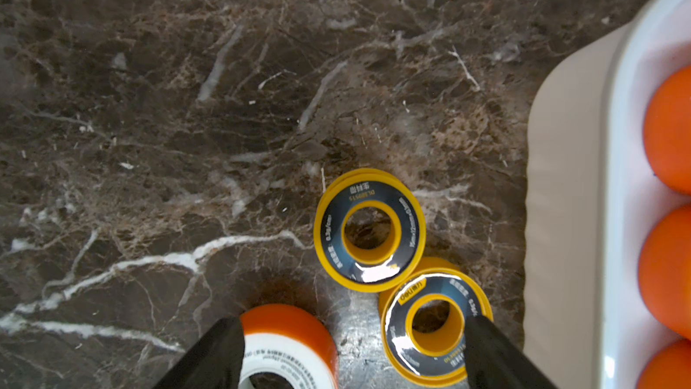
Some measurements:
Query: Please report the up or down distance, in the wrist camera image, between the gripper's pointing line and the white-and-orange spool seen at (287, 356). Tell me briefly.
Result: Jog 50 mm down.
Query: Depth of the yellow dark-centred spool seen at (433, 324) from the viewer? Tell me briefly.
Result: 164 mm or so.
Query: Tell me whether the yellow dark-centred spool seen at (433, 324) is left or right of the end effector. Tell me briefly.
Result: The answer is right.
Query: What's the approach distance from the fingertips to the white-and-orange spool seen at (287, 356)? Tell me briefly.
Result: 23 mm from the fingertips.
Query: Where is the white-and-orange spool seen at (287, 356) left-right relative to the gripper fingers, and how far? Tell me briefly.
Result: That's 30 mm to the left.
